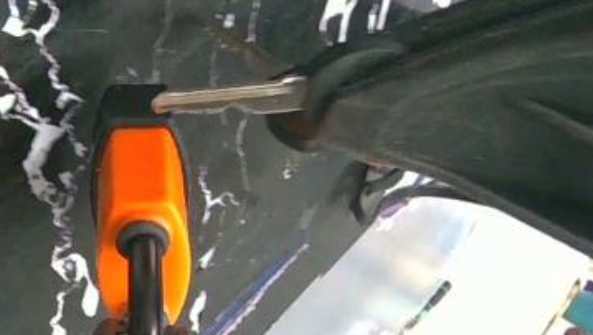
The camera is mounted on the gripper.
The estimated depth of point x=76, y=22 from the camera is 6 inches.
Checking point x=81, y=28 against point x=311, y=330, the one with less depth is point x=81, y=28.
Point x=532, y=76 lies at a distance from point x=81, y=28 of about 4 inches.
